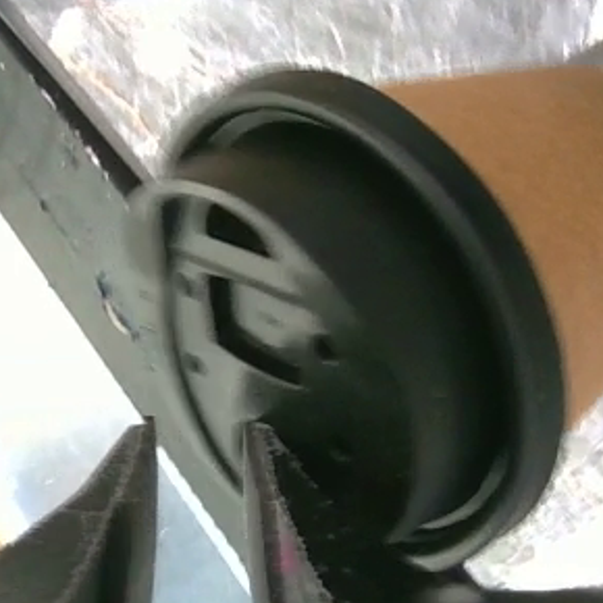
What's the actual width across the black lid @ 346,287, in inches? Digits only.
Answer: 3.2
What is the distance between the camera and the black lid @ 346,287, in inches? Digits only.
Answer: 4.2
